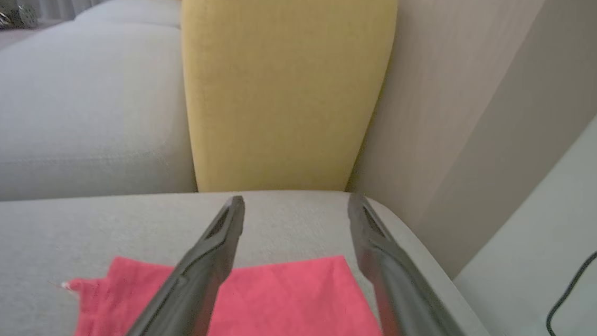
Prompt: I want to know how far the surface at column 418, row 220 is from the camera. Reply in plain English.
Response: Approximately 0.404 m.

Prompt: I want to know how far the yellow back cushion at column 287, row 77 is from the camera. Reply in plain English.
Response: Approximately 0.362 m.

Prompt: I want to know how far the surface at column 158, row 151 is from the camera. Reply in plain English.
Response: Approximately 0.464 m.

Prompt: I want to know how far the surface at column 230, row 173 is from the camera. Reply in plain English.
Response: Approximately 0.436 m.

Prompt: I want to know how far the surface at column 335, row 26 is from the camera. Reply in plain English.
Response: Approximately 0.346 m.

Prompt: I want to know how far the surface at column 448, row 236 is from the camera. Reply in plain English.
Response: Approximately 0.419 m.

